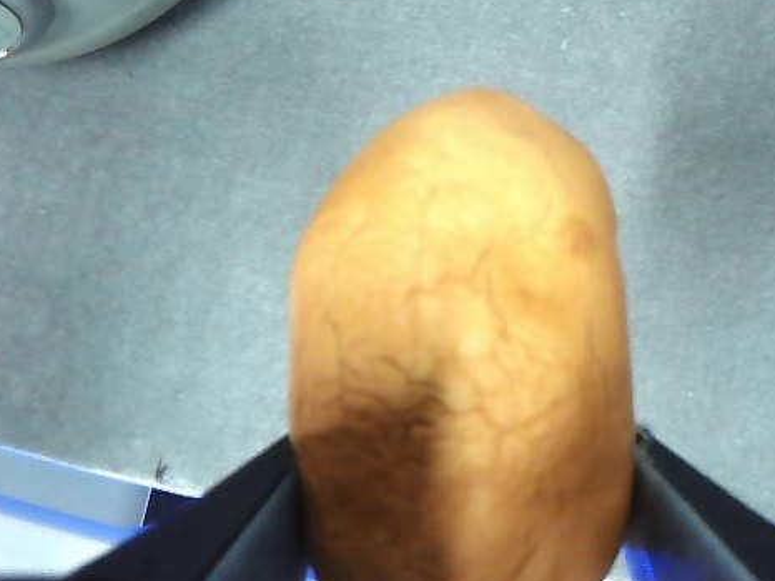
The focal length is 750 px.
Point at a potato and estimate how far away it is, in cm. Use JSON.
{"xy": [459, 367], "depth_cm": 9.1}
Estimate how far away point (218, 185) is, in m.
0.332
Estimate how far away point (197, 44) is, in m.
0.339
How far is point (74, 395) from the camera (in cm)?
33.3
